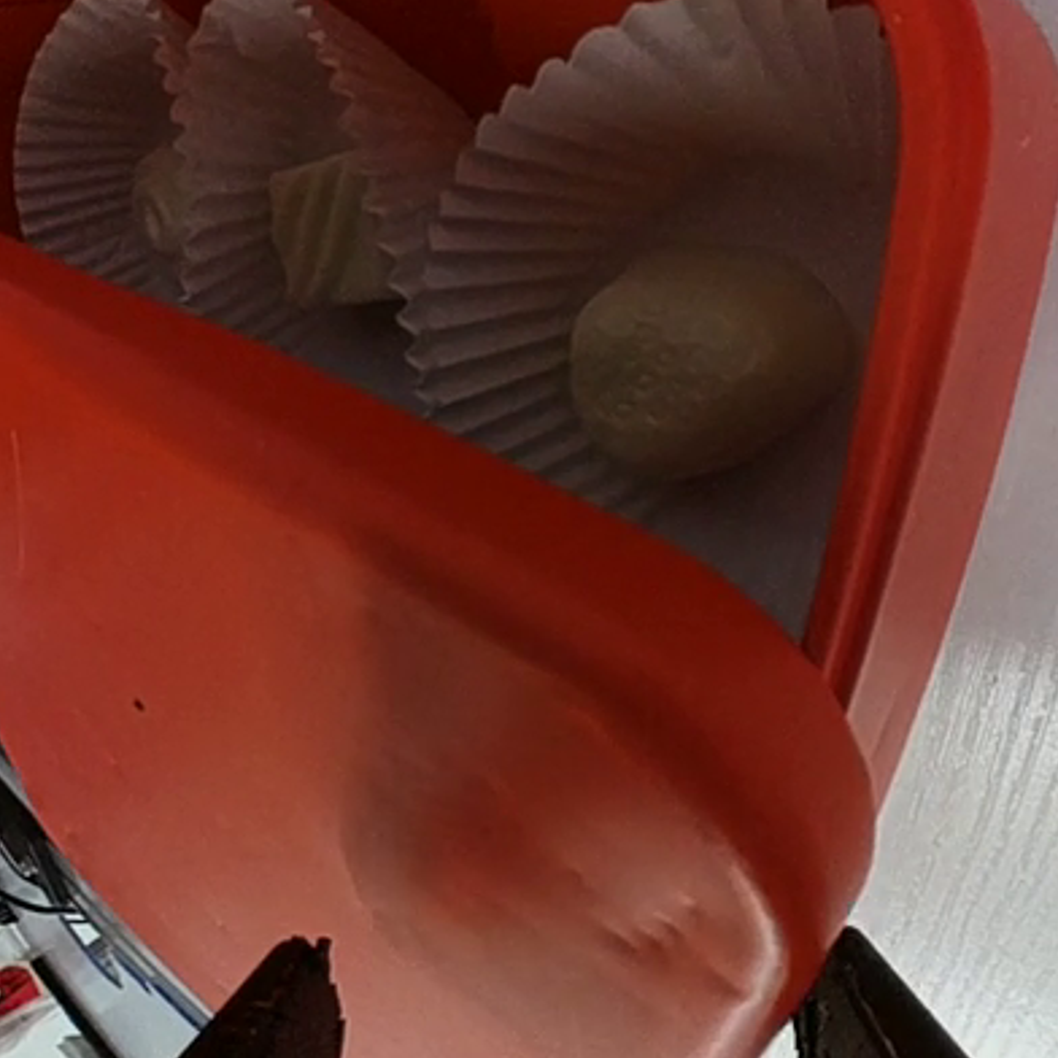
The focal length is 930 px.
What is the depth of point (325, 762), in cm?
8.5
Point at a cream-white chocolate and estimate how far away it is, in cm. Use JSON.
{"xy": [705, 352], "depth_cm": 10.5}
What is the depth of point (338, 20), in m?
0.110
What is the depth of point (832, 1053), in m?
0.080
